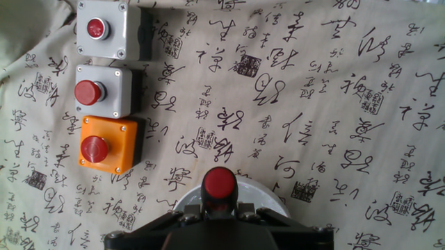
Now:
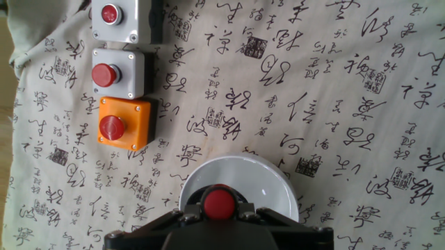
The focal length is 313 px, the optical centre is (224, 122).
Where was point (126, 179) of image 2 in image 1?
[108, 205]
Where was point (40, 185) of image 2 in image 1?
[14, 211]
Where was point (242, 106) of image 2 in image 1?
[234, 126]
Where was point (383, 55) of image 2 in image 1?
[380, 75]
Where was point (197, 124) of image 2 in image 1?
[186, 145]
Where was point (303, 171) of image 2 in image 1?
[299, 196]
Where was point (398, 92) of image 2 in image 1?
[396, 113]
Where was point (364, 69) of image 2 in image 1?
[361, 89]
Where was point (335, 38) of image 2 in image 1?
[331, 57]
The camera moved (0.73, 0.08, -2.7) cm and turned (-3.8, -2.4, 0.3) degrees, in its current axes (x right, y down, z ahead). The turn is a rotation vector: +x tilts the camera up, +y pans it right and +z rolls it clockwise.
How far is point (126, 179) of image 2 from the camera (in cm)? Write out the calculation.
Match in image 1: (108, 205)
Lens distortion: small
Without the rotation = (108, 205) rotated by (3.8, 2.4, -0.3) degrees = (125, 183)
Shift in y = 183 - 179 = 4 px, too small to triangulate
Depth ≈ 59.8 cm
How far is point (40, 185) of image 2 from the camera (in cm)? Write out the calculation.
Match in image 1: (14, 211)
Lens distortion: small
Without the rotation = (14, 211) rotated by (3.8, 2.4, -0.3) degrees = (36, 188)
Shift in x = 36 - 40 = -4 px, too small to triangulate
Depth ≈ 64.9 cm
